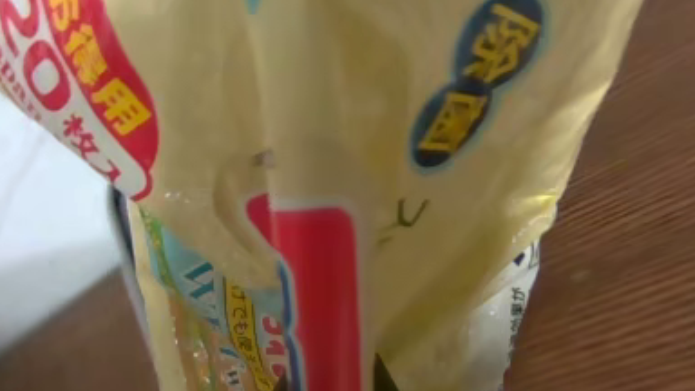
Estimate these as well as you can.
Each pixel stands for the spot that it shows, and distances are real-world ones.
### How far is point x=688, y=303 to point x=57, y=341? A rough figure will do.
Approximately 395 mm.

### From the camera, how far is point x=630, y=174? A rough figure will do.
177 mm from the camera.

### please estimate depth for point x=57, y=341
A rough figure will do.
Close to 412 mm.

